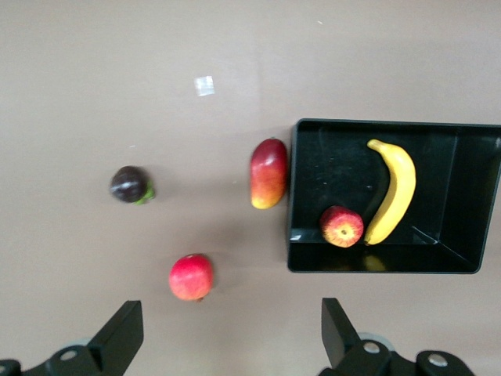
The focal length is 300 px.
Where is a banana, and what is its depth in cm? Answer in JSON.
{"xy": [394, 207], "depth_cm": 52.0}
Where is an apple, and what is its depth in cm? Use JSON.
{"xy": [341, 225], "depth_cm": 50.6}
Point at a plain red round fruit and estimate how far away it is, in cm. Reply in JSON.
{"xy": [192, 274], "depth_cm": 52.5}
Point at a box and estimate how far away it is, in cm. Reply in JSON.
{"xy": [439, 236], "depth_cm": 58.8}
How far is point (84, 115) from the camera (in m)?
0.517
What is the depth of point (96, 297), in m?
0.598
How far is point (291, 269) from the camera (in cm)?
48.4
